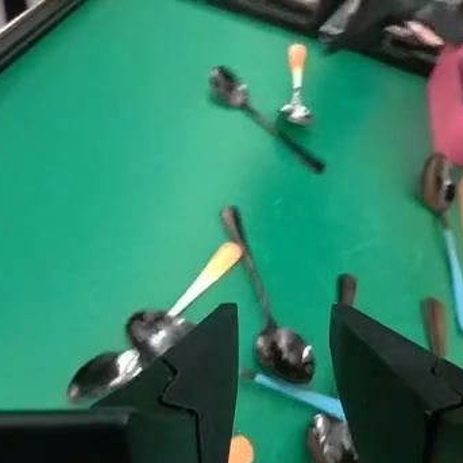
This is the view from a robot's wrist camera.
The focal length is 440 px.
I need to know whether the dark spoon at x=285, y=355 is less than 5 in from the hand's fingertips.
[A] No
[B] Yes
A

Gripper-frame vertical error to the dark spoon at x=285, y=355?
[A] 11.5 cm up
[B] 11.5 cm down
B

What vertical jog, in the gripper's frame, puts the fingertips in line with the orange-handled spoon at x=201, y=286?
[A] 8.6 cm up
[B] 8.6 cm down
B

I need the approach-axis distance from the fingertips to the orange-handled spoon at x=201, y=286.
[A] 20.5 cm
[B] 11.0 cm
A

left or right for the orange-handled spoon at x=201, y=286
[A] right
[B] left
B

